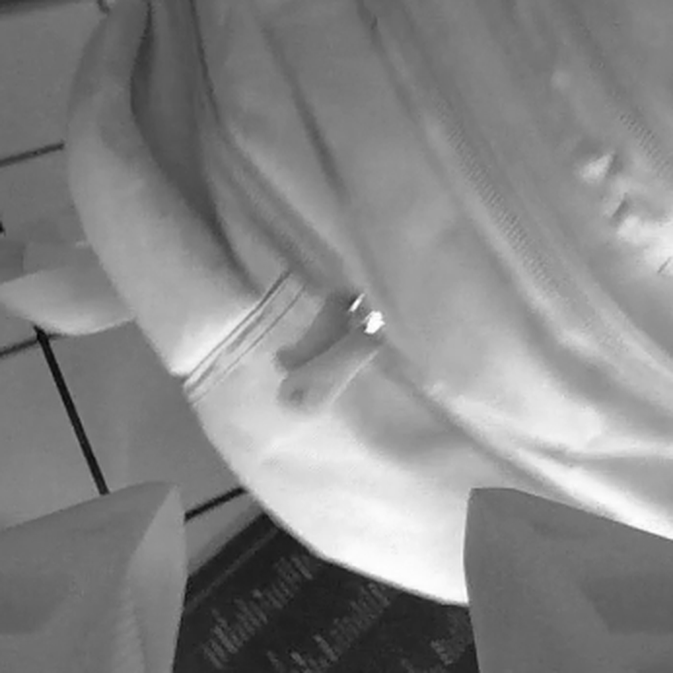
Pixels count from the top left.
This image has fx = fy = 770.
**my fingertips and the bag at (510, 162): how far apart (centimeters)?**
13 centimetres

